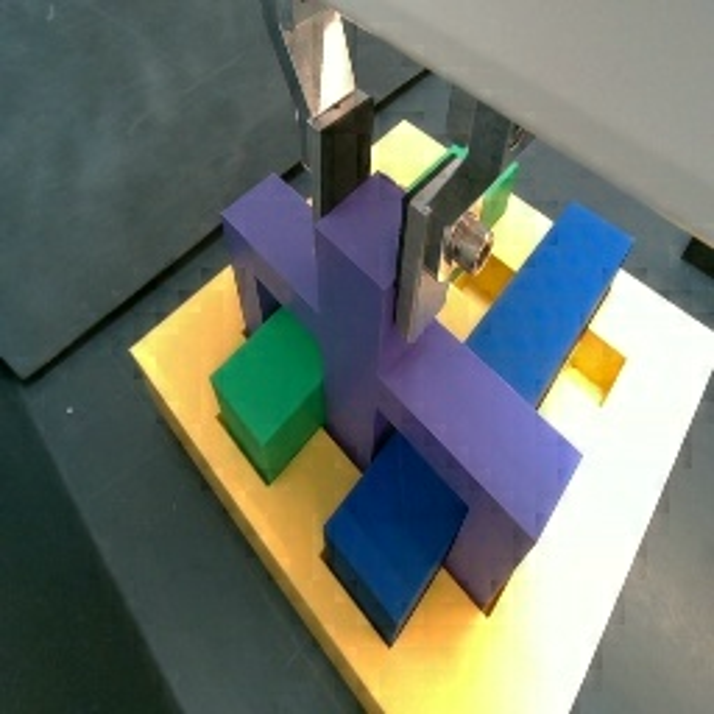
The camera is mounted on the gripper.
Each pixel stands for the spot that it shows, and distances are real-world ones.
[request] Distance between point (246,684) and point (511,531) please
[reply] 14.4 cm.
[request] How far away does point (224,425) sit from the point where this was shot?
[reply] 21.5 cm.
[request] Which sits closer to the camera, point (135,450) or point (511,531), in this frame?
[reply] Point (511,531).
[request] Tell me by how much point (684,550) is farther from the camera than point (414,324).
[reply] 10.5 cm.
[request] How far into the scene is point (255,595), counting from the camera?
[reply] 22.5 cm.
